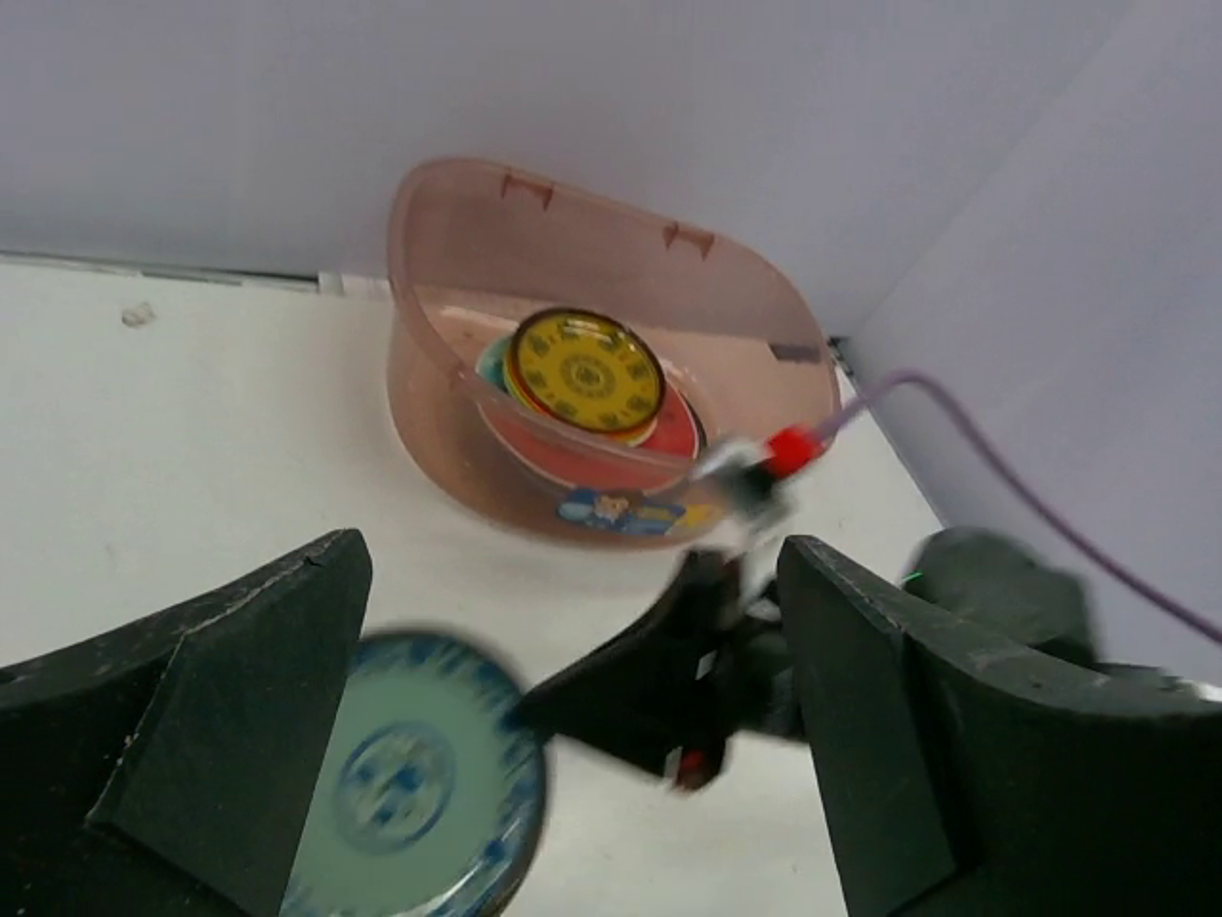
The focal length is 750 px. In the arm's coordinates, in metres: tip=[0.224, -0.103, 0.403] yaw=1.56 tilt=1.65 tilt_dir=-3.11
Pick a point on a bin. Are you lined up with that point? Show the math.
Bin: pixel (428, 365)
Going straight down, the gripper lands at: (347, 887)
Offset right in the image ≈ -0.023 m (measured in the arm's xy plane; from this camera angle, the point appears right of the landing spot)
Offset up in the image ≈ 0.331 m
Image right, in the arm's axes = (cos(yaw), sin(yaw)) = (cos(1.56), sin(1.56)) = (0.011, 1.000)
Image up, in the arm's axes = (-sin(yaw), cos(yaw)) = (-1.000, 0.011)
Move = offset right × image right + offset up × image up = -0.023 × (0.011, 1.000) + 0.331 × (-1.000, 0.011) = (-0.331, -0.019) m
New position = tip + move = (0.224, -0.103) + (-0.331, -0.019) = (-0.107, -0.122) m
Length of the move = √((-0.331)² + (-0.019)²) = 0.332 m
Lined up (within 0.02 m)? 0.332 ≥ 0.02, so no
